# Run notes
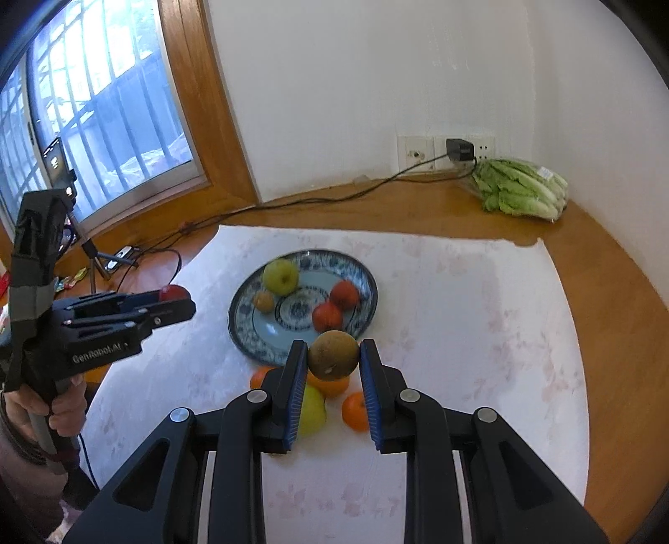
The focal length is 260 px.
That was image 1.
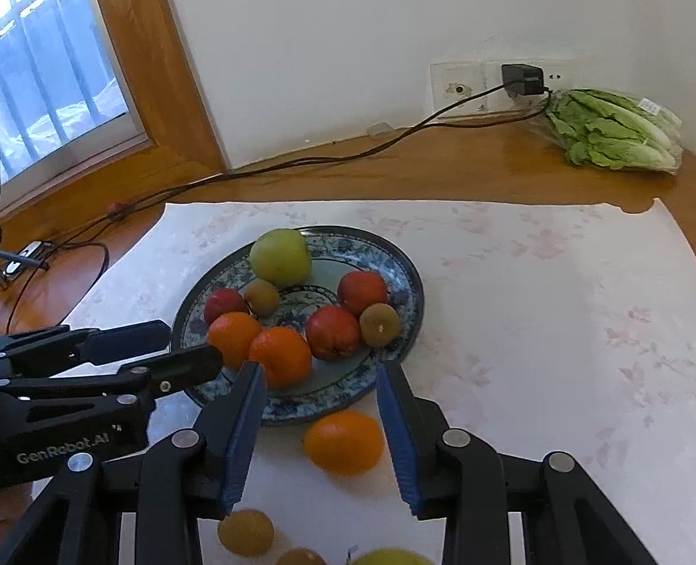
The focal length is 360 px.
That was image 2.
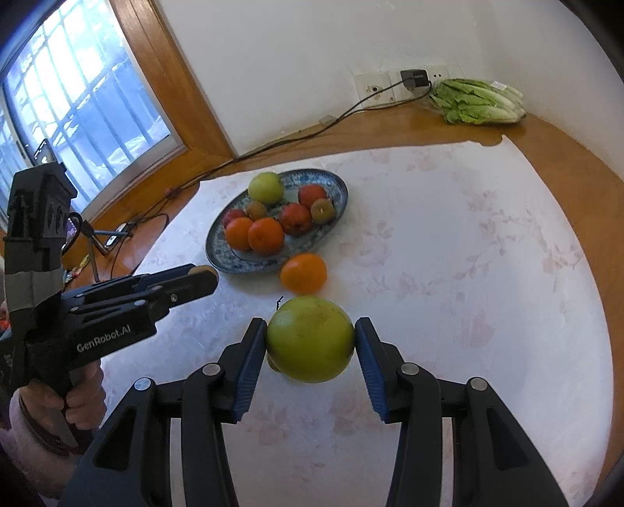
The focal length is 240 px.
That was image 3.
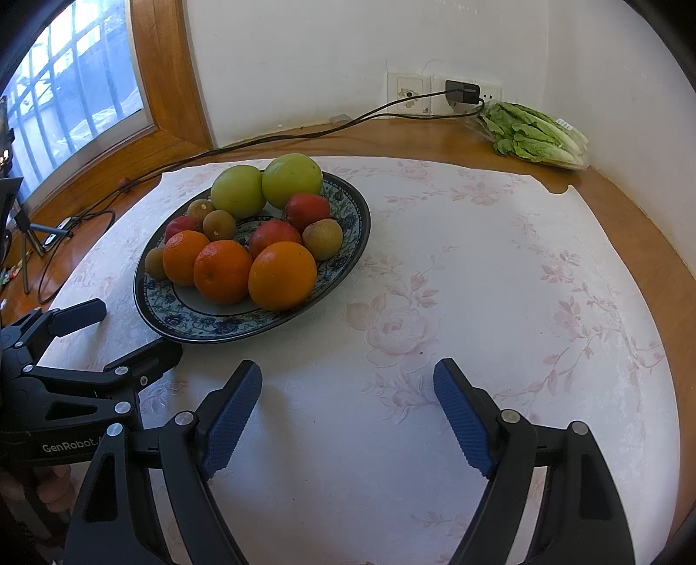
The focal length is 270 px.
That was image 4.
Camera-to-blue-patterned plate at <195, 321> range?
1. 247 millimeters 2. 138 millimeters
2. 138 millimeters
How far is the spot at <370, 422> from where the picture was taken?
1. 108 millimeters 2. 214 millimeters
1. 108 millimeters
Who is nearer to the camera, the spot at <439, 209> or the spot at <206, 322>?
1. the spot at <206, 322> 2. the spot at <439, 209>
1. the spot at <206, 322>
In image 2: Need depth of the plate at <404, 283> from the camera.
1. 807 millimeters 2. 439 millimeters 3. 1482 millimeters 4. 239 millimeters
4. 239 millimeters
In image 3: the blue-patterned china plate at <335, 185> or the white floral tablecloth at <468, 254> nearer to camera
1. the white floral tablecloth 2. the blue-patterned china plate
1. the white floral tablecloth
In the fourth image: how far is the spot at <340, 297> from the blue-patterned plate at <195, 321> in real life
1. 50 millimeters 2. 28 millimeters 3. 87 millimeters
3. 87 millimeters
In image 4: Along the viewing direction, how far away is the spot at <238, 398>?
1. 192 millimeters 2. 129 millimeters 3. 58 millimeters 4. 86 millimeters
4. 86 millimeters
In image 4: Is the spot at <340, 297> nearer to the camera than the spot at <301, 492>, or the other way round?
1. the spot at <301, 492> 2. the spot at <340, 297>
1. the spot at <301, 492>
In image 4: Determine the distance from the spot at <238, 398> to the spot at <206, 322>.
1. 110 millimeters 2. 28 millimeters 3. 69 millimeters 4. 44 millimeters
3. 69 millimeters
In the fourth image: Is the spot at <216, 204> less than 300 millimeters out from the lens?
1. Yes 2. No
1. Yes
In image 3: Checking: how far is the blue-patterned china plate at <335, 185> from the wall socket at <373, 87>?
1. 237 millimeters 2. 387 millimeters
2. 387 millimeters
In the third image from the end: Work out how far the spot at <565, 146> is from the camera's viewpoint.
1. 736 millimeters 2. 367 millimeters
2. 367 millimeters
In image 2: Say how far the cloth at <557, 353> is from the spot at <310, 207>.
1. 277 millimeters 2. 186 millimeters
1. 277 millimeters
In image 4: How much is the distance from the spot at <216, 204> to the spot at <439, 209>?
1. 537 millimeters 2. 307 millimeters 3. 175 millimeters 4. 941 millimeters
3. 175 millimeters
